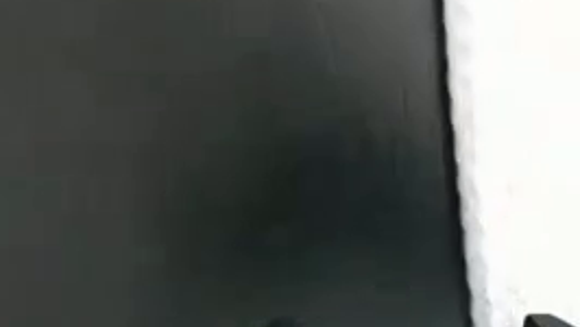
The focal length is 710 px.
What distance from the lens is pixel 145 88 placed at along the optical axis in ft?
0.545

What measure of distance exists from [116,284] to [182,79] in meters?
0.051

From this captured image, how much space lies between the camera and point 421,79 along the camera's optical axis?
0.527 ft

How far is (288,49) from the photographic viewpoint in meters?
0.163

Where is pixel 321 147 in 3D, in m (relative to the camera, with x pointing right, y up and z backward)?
(0.008, 0.003, -0.164)

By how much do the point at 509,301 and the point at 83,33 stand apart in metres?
0.115

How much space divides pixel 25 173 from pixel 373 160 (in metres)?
0.081

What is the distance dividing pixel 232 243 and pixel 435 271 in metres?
0.048

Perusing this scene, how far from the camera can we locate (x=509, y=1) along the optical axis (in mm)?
156

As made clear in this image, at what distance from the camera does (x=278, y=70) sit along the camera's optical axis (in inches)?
6.43

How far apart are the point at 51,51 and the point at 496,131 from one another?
0.102 metres

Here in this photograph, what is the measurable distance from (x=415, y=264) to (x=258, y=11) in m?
0.068

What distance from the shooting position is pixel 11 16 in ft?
0.551

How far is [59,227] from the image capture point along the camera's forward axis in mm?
170

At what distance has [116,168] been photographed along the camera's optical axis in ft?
0.552

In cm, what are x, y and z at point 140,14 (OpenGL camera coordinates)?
(-3.3, 3.3, -16.5)

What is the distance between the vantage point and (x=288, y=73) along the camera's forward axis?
0.535 feet

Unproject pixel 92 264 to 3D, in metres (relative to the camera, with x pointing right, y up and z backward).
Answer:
(-0.047, -0.024, -0.170)
